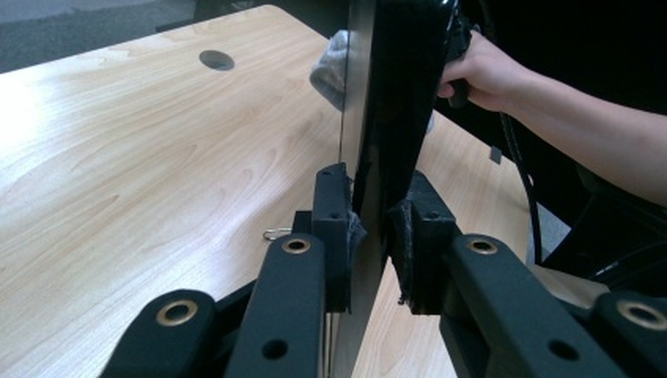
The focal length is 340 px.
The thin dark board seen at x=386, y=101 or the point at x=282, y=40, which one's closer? The thin dark board seen at x=386, y=101.
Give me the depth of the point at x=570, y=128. 16.1 inches.
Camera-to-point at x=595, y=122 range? 15.6 inches.
